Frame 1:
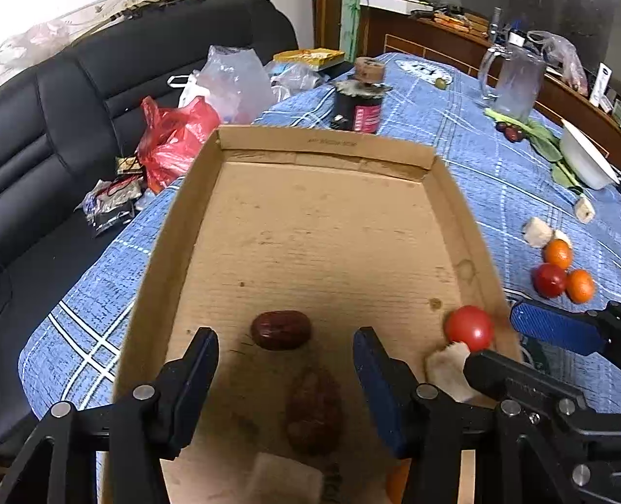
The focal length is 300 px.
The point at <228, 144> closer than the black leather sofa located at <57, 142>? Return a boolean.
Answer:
True
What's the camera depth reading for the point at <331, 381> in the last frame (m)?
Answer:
The depth is 0.139 m.
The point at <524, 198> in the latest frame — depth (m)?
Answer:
Depth: 0.273 m.
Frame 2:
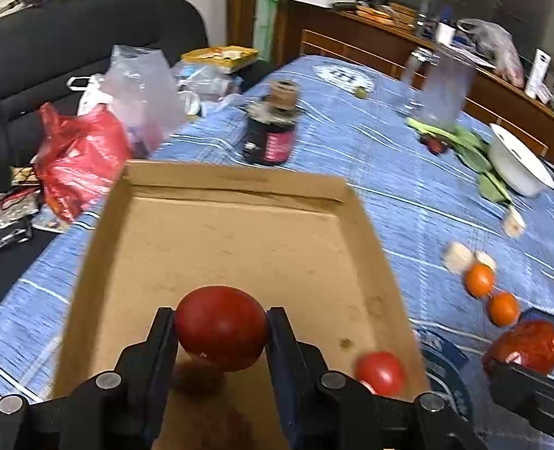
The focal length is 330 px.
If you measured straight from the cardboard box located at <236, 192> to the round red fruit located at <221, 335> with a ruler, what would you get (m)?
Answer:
Around 0.204 m.
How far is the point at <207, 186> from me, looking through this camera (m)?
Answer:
About 0.283 m from the camera.
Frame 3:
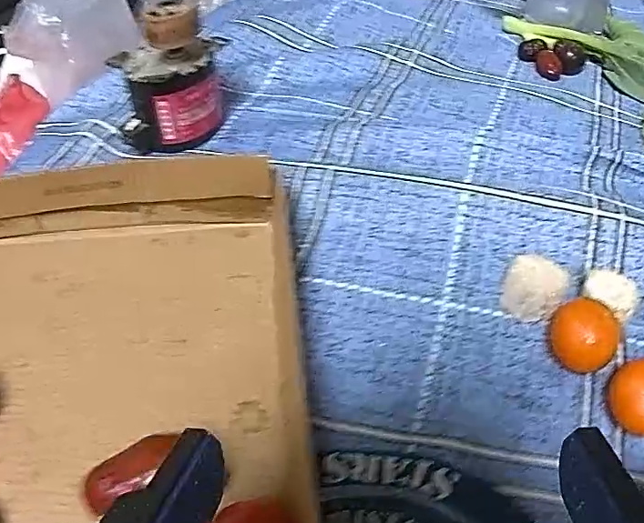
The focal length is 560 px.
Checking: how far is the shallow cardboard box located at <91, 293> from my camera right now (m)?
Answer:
About 0.253 m from the camera.
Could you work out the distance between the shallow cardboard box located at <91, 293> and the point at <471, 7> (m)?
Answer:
It comes to 0.418 m.
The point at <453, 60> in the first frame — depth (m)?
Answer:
Looks like 0.838 m.
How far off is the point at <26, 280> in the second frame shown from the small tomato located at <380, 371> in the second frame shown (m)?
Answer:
About 0.259 m.
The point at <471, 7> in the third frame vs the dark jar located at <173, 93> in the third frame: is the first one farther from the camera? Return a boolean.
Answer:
True
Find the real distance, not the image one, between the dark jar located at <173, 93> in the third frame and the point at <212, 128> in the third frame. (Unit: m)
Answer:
That's roughly 0.040 m.
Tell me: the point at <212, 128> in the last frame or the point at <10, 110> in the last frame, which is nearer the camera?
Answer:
That's the point at <212, 128> in the last frame.
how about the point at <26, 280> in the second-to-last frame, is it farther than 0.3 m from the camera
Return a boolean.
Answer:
False
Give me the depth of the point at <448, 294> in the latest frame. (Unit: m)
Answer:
I'd say 0.256 m.
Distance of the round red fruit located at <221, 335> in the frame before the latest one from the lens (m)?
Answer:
Roughly 0.099 m.
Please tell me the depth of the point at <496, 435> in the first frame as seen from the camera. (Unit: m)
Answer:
0.057 m.
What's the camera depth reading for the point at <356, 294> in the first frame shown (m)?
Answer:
About 0.188 m.
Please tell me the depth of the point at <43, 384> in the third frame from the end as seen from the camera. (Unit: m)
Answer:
Maybe 0.123 m.
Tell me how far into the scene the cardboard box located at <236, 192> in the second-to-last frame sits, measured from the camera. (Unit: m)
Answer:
It's 0.293 m away.
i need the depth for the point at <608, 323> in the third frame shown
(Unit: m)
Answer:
Roughly 0.212 m.
